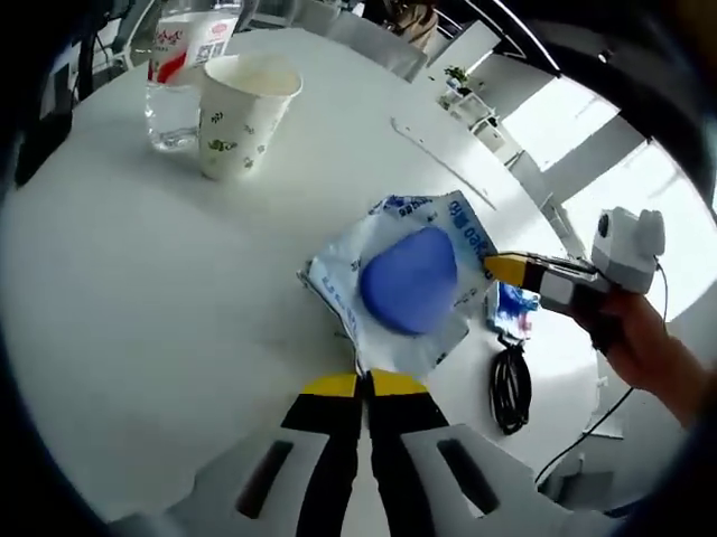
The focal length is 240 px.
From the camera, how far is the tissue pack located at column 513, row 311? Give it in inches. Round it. Roughly 11in from the viewpoint.
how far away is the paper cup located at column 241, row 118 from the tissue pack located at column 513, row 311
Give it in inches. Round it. My estimate is 14in.
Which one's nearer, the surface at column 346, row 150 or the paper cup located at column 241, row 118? That's the paper cup located at column 241, row 118.
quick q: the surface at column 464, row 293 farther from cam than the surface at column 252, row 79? Yep.
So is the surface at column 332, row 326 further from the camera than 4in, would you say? Yep.
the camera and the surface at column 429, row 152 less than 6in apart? Nope.
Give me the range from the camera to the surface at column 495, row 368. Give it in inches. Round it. I'd say 8in.
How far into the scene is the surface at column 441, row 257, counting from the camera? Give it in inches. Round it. It's about 8in away.
